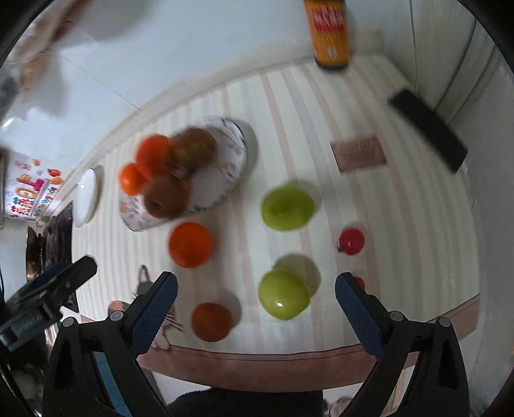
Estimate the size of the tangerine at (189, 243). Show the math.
Actual size: about 6.0 cm
Edge pixels: (180, 224), (200, 265)
Apparent size = sqrt((200 - 180)^2 + (265 - 224)^2) = 46 px
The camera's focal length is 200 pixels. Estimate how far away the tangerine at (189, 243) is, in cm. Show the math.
Depth = focal length * actual size / apparent size = 200 * 6.0 / 46 = 26.1 cm
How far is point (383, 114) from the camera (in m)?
0.231
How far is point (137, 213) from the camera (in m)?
0.330
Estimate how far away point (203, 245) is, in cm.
24.9
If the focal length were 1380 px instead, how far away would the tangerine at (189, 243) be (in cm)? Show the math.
Depth = focal length * actual size / apparent size = 1380 * 6.0 / 46 = 180.0 cm
